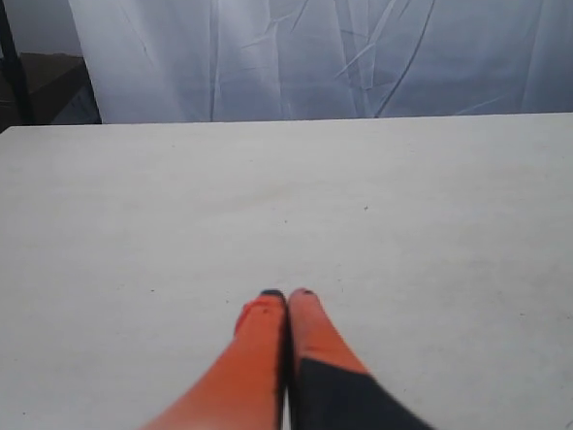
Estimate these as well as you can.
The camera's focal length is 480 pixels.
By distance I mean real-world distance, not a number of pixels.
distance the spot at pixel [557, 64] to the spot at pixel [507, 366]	24 in
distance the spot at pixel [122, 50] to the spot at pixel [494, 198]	23 in
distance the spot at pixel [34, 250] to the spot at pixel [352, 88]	21 in
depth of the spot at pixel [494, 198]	19 in
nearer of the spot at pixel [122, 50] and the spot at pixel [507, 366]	the spot at pixel [507, 366]
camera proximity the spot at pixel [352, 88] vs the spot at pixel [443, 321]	the spot at pixel [443, 321]
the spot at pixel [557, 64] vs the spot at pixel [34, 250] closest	the spot at pixel [34, 250]
